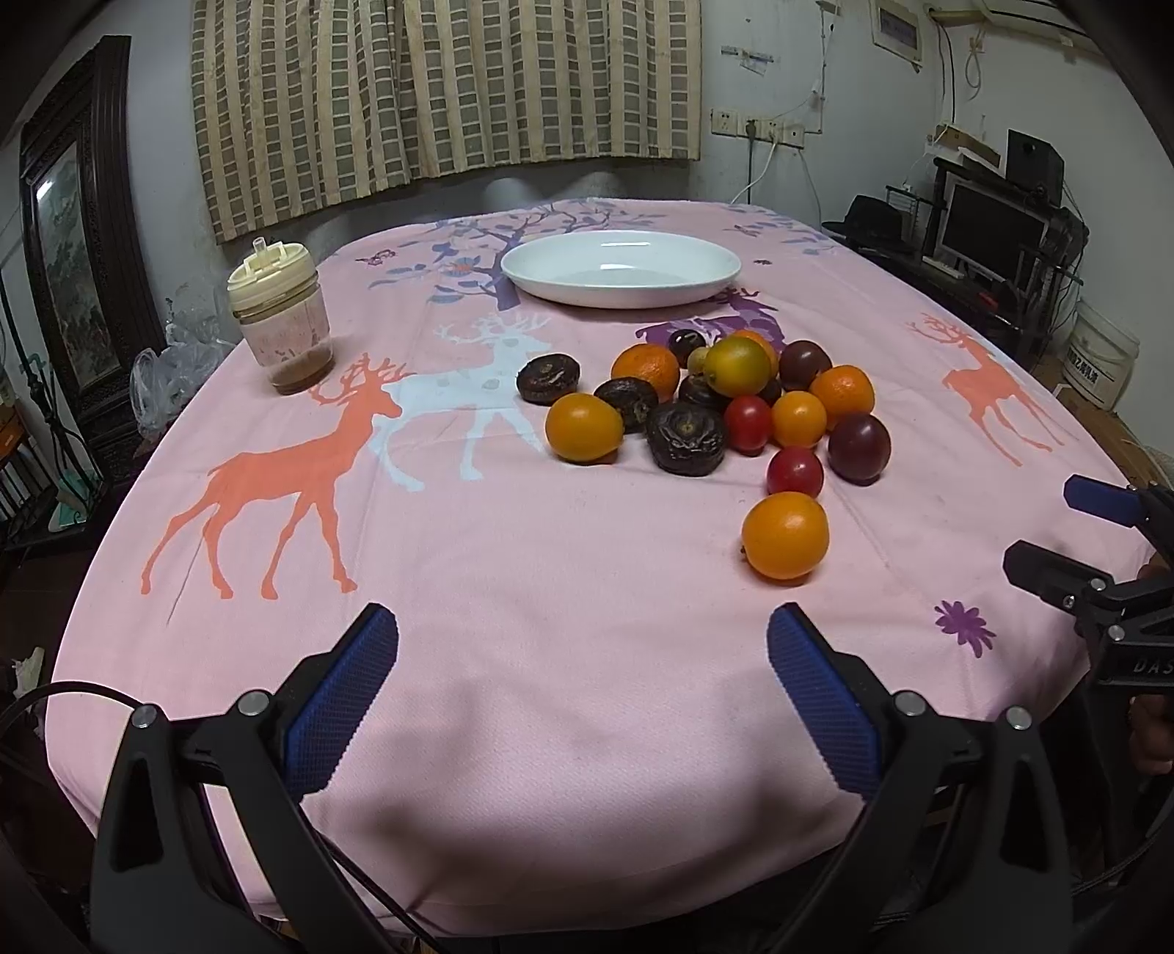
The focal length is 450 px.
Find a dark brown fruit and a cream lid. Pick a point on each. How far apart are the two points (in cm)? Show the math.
Dark brown fruit: pixel (548, 379), depth ~ 28.3 cm
Cream lid: pixel (275, 269), depth ~ 26.5 cm
Offset across the image ~ 24.1 cm
Depth offset = 28.3 - 26.5 = 1.8 cm
Distance = sqrt(offset across the image**2 + depth offset**2) = sqrt(24.1**2 + 1.8**2) = 24.2 cm
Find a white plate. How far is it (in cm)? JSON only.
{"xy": [593, 269], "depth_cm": 48.5}
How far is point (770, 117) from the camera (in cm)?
96.7
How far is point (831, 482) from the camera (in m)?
0.223
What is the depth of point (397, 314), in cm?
42.1
